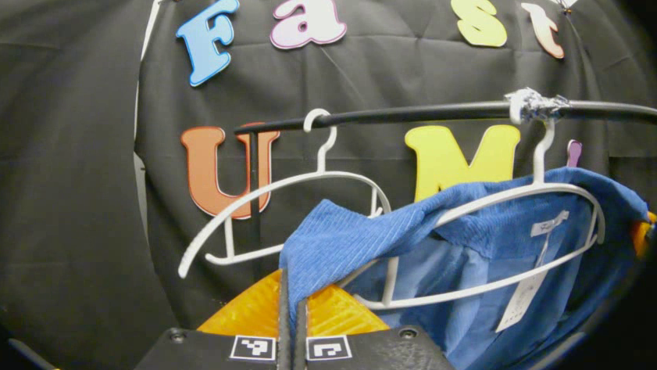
### Check if the point at (x=190, y=210) is closer to camera than the shirt at pixel (x=483, y=242). Return a boolean.
False

### I want to know how far the black rail at pixel (x=421, y=112) is from the camera.
Roughly 20.9 cm.

### Where along the depth axis is the point at (x=228, y=310), counting from the camera?
Roughly 9.0 cm.

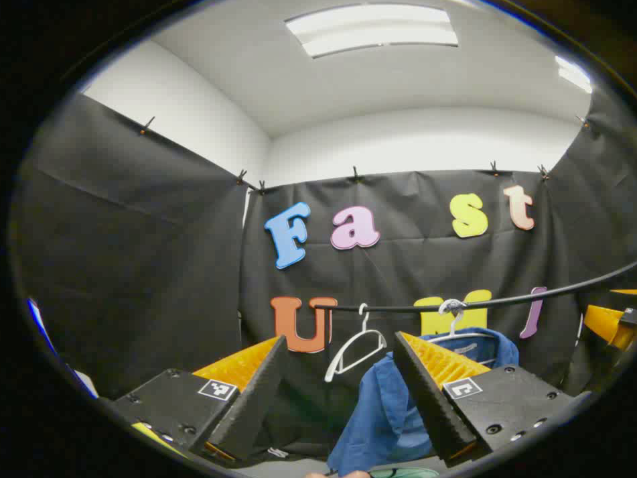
### Check if the point at (x=445, y=228) is closer to camera than the black rail at pixel (x=491, y=302). Return a boolean.
False

### I want to know how far the point at (x=331, y=110) is from the camera.
Roughly 191.7 cm.

### Where along the depth axis is the point at (x=368, y=243), counting from the camera?
Roughly 85.0 cm.

